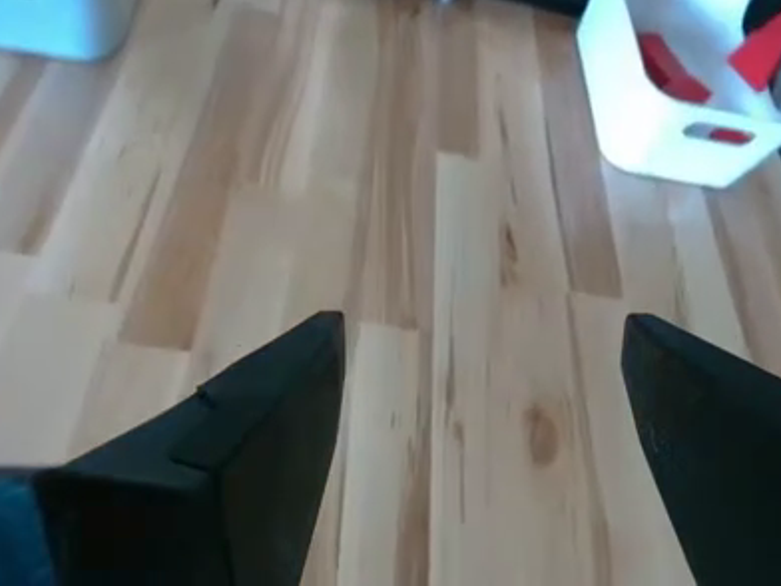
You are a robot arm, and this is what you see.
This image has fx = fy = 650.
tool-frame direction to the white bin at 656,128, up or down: down
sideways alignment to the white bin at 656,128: right 5.8 inches
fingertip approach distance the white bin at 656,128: 14.5 inches
